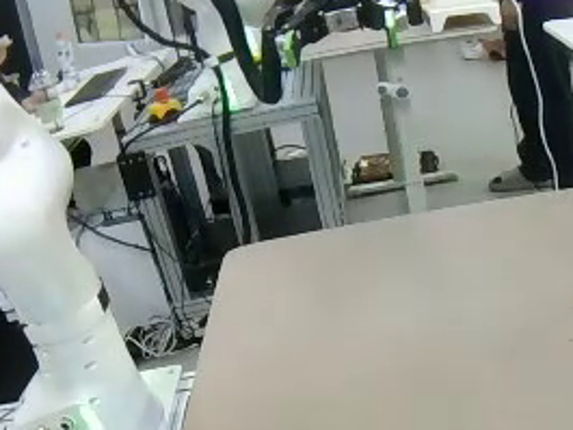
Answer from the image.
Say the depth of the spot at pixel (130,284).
249.8 cm
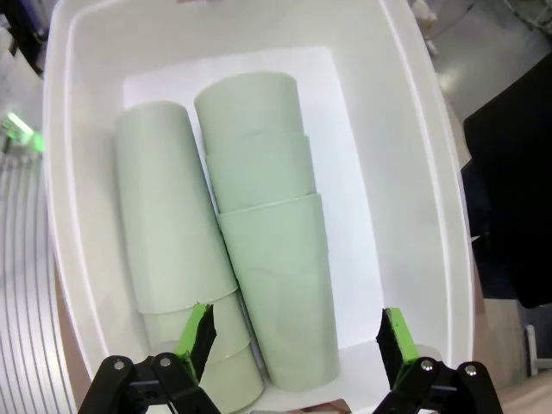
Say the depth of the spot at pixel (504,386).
120.1 cm
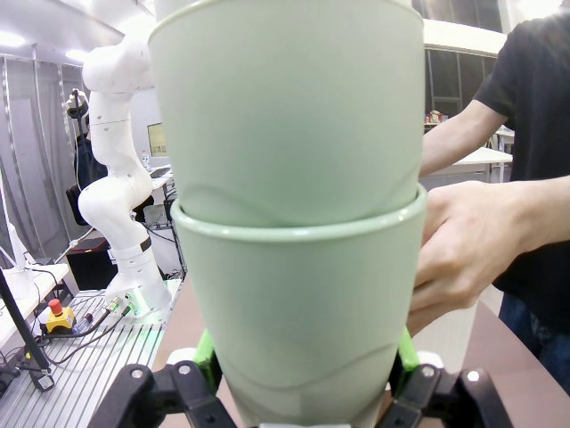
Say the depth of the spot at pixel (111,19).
275.3 cm
